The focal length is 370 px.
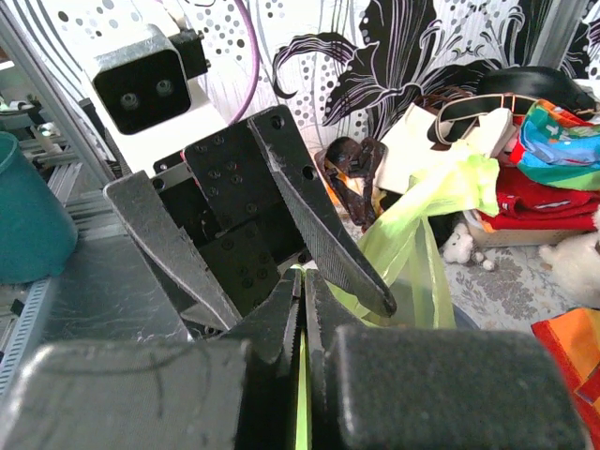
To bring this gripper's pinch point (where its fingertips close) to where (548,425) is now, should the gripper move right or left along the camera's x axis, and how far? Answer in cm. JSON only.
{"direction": "right", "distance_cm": 2.0}

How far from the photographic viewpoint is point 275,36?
70.8cm

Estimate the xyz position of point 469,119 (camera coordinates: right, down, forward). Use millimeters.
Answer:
(346, -228, 747)

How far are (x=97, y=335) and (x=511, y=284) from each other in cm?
84.5

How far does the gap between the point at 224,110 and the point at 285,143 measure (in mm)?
699

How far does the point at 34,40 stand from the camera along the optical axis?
0.644m

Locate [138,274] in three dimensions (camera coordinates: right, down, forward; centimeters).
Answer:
(-37.6, 10.1, 83.6)

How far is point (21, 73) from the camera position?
65.8 centimetres

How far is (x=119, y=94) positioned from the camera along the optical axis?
0.173 meters

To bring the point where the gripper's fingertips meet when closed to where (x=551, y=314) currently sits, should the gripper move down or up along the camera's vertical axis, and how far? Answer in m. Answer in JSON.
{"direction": "down", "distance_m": 0.137}

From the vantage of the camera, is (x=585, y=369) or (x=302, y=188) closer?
(x=302, y=188)

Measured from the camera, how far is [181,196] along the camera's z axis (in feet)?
0.552

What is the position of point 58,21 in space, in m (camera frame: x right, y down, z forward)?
(-0.423, -0.364, 0.627)

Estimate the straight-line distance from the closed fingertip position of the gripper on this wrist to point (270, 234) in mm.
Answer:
42

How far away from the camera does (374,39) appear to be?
746mm

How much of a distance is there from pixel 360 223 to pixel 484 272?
27.1 cm

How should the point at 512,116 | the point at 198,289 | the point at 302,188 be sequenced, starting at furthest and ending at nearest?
the point at 512,116 → the point at 302,188 → the point at 198,289

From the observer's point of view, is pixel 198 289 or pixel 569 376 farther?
pixel 569 376

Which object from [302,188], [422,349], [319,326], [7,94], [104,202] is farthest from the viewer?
[104,202]

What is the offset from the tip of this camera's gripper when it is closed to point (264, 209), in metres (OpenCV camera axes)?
(-0.018, -0.028, 0.031)

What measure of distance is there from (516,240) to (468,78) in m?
0.399

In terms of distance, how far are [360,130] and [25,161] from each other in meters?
0.750

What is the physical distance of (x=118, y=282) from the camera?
826 millimetres

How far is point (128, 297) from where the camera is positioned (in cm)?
79.7

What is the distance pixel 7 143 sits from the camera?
762 millimetres
